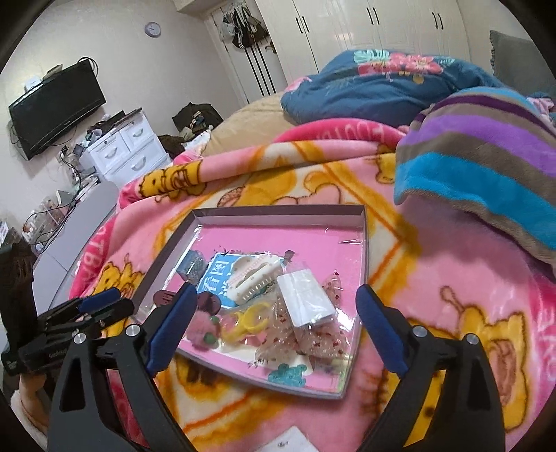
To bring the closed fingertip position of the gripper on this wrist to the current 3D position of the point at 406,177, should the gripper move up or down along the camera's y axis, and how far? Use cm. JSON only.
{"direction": "up", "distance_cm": 9.6}

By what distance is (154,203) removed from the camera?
47.9cm

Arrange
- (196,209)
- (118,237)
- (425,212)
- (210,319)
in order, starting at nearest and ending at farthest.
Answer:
(210,319), (425,212), (196,209), (118,237)

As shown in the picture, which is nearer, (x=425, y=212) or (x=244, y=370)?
(x=244, y=370)

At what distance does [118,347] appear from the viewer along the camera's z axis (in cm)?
5.6

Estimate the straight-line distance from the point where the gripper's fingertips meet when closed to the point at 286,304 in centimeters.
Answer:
7.4

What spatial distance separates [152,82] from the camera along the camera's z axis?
4.935 ft

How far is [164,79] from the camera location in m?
1.635

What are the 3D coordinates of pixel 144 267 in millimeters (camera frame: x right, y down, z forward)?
(-267, 77, 364)

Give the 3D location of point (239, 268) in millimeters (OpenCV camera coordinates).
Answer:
(-45, 48, 254)

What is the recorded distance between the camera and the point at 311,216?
11.99 inches

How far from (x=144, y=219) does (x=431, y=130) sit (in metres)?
0.606

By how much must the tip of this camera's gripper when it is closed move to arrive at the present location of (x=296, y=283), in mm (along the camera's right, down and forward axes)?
(19, 19, 84)

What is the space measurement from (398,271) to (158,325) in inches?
9.59

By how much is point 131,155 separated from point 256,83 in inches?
94.12

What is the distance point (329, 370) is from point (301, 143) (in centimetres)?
39.4

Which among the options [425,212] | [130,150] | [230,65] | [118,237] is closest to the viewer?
[425,212]

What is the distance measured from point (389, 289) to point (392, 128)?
33.7 centimetres

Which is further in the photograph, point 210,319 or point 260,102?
point 260,102

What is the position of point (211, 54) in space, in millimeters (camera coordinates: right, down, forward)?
(-956, -2547, 2219)

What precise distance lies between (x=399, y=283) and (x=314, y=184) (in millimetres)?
242

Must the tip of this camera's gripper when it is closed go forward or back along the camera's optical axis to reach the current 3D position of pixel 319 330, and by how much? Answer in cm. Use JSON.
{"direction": "forward", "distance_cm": 4.8}

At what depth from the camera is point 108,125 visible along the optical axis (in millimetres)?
1019

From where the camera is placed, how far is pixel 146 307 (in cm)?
27.7

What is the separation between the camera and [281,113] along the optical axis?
90.8 centimetres

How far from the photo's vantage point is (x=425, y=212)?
0.254 meters
